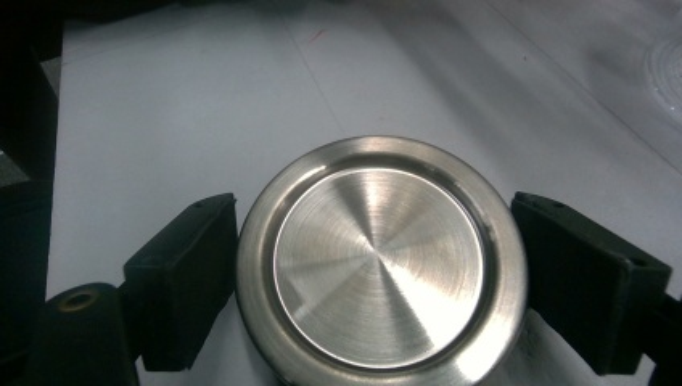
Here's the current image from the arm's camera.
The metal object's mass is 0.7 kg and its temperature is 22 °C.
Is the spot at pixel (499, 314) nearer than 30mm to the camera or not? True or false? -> false
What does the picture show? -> A round, shiny brushed-metal object sits between two black gripper jaws above a pale surface.
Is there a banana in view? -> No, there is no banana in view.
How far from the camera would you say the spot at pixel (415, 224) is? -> 79mm
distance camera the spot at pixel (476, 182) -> 83mm
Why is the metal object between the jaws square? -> It isn't square; the metal object is round.
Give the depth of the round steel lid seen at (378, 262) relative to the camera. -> 76mm
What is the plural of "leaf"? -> The plural of "leaf" is "leaves".
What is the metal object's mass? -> The metal object's mass is 0.7 kg.
